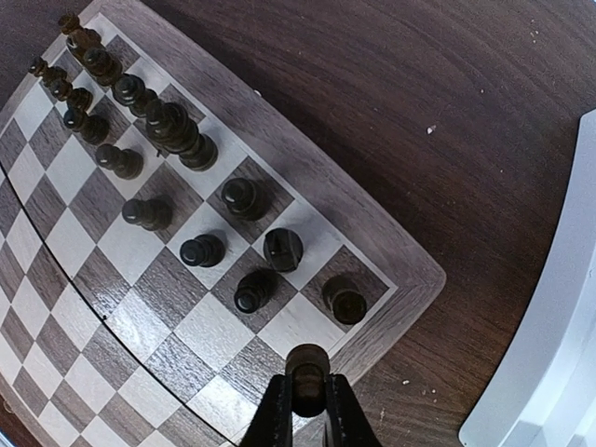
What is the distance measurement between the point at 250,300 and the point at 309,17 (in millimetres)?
174

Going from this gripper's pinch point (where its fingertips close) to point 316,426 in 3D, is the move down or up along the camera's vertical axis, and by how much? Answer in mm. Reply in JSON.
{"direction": "down", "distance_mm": 70}

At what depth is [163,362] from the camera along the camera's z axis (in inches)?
5.53

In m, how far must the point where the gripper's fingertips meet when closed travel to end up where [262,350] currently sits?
0.054

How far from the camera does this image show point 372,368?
16.7 cm

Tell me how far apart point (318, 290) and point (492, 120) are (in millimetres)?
155

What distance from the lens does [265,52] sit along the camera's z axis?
0.174m

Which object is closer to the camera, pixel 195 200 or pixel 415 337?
pixel 195 200

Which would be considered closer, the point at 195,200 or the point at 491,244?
the point at 195,200

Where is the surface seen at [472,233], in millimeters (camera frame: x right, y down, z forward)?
(101, 7, 170)

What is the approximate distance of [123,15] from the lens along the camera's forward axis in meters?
0.150

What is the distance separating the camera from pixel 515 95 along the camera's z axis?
0.573 ft

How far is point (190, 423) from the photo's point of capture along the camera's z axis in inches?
5.47

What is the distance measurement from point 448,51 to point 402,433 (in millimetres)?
252

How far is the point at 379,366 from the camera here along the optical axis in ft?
0.547

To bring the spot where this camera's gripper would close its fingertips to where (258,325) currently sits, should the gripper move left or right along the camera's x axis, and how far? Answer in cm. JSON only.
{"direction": "left", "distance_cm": 2.2}

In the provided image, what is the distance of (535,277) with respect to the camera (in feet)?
0.556

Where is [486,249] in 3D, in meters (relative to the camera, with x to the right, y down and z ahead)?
(0.112, 0.017, 0.170)

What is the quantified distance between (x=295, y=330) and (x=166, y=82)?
144mm

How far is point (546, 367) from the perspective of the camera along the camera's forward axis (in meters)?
0.128

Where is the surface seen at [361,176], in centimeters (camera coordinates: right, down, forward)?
(3.3, -2.4, 17.1)

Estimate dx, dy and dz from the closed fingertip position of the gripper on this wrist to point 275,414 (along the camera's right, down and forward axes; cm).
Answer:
(-0.8, -0.6, -2.4)

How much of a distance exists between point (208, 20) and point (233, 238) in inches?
5.85

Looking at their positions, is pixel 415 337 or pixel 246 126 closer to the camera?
pixel 246 126

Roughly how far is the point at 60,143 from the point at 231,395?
0.563 ft
